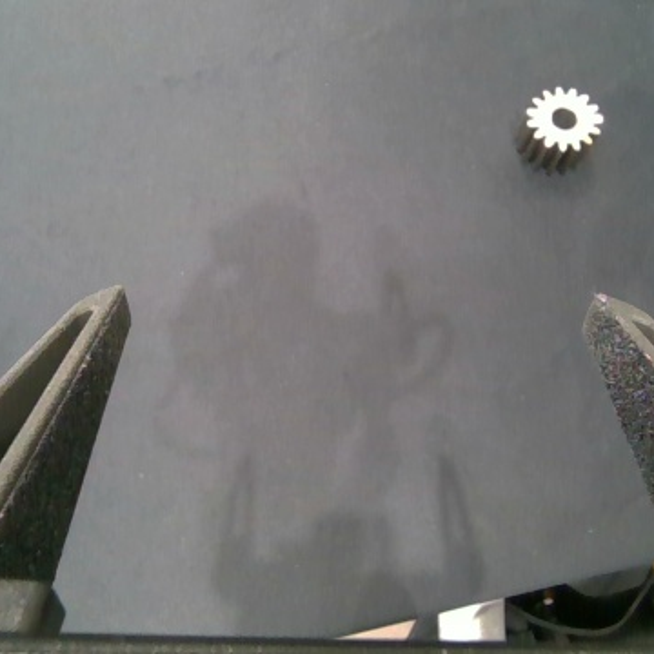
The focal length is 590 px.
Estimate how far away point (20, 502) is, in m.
0.076
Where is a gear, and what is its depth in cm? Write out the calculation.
Position in the image: (560, 128)
Edge pixels: (539, 165), (578, 94)
Size in the image = sqrt((578 - 539)^2 + (165 - 94)^2) = 81 px
Actual size: about 4.5 cm
Depth = focal length * actual size / size in the image = 590 * 4.5 / 81 = 32.8 cm
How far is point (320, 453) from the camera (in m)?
0.322
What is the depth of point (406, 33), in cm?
38.9
